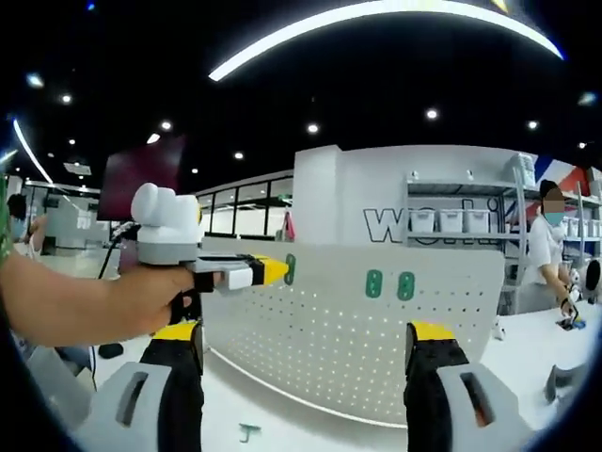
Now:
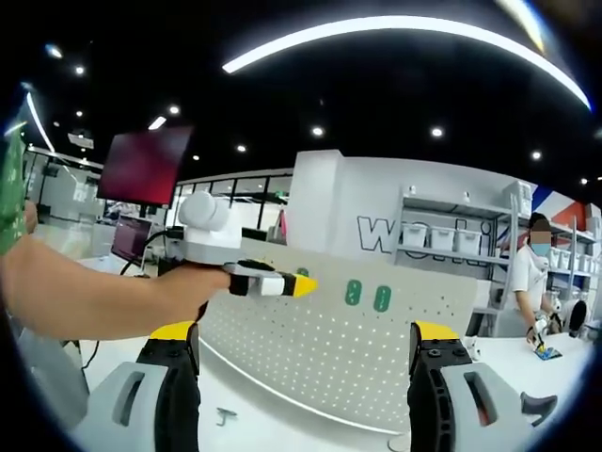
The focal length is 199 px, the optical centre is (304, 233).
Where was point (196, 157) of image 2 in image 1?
[194, 170]
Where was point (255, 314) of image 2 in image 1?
[260, 317]
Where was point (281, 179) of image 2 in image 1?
[283, 181]
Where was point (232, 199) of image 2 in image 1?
[236, 208]
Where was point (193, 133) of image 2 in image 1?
[186, 145]
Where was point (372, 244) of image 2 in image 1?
[381, 235]
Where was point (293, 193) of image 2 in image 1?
[295, 194]
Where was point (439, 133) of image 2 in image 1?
[434, 114]
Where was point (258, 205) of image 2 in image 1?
[262, 211]
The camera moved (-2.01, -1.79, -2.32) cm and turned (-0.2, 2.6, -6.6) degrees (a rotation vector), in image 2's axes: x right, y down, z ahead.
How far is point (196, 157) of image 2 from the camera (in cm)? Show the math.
Same point in image 1: (194, 170)
Lens distortion: too large to triangulate
Estimated depth: about 446.2 cm
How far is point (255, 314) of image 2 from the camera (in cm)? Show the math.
Same point in image 1: (260, 317)
Lens distortion: too large to triangulate
Estimated depth: about 42.3 cm
